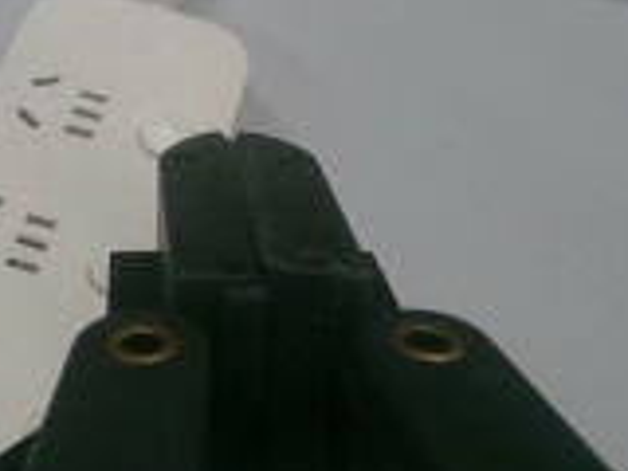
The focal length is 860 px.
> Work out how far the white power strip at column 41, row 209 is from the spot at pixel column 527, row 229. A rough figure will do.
16 cm
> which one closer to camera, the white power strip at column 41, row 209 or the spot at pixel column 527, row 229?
the white power strip at column 41, row 209
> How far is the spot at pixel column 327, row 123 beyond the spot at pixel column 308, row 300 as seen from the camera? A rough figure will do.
21 cm
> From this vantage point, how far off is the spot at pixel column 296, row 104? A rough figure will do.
29 cm
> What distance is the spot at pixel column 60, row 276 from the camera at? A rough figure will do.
20 cm
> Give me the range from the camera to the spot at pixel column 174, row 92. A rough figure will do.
24 cm
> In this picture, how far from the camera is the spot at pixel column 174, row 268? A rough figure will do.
8 cm
